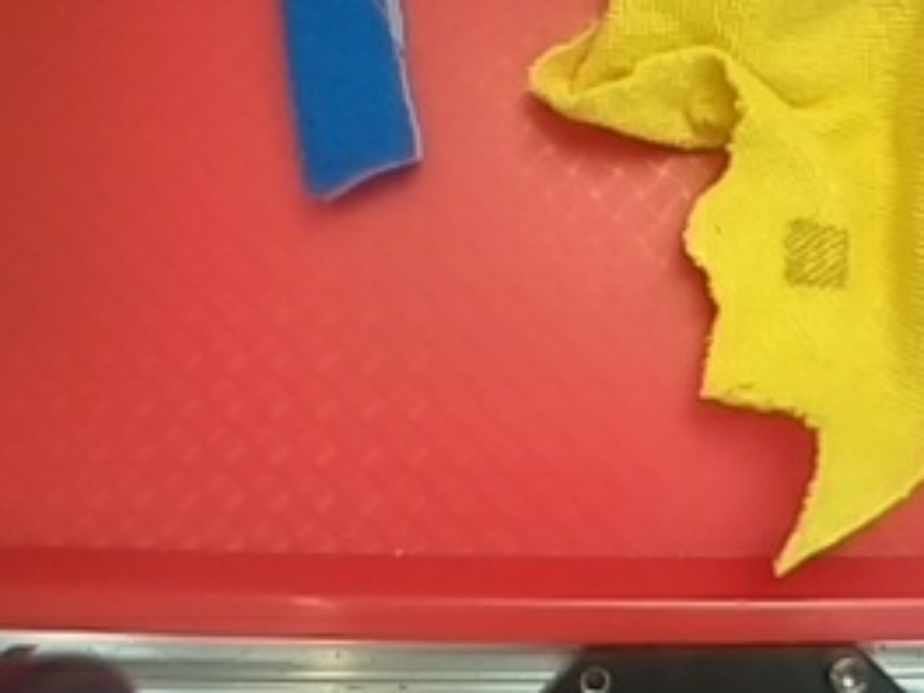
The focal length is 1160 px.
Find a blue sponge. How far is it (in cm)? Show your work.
Pixel: (348, 54)
Edges: (286, 57), (400, 41)
Apparent size = sqrt((400 - 286)**2 + (57 - 41)**2) = 115 px
True size ~ 2.9 cm
Depth = focal length * true size / apparent size = 1160 * 2.9 / 115 = 29.3 cm
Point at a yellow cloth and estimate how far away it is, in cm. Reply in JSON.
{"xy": [841, 162], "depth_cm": 28.2}
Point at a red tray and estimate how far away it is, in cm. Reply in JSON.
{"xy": [614, 516], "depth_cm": 28.4}
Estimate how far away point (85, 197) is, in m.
0.29
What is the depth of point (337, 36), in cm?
28.1
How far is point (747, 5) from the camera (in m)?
0.27
